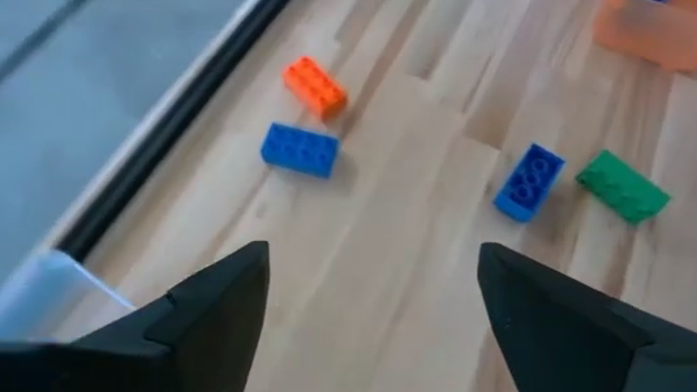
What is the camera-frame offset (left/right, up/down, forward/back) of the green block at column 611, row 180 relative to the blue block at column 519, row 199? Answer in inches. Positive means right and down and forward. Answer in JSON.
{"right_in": 3.1, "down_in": -0.6, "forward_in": -0.1}

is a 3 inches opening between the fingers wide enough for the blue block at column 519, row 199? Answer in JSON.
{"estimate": true}

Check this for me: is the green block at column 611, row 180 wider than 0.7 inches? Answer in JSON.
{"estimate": true}

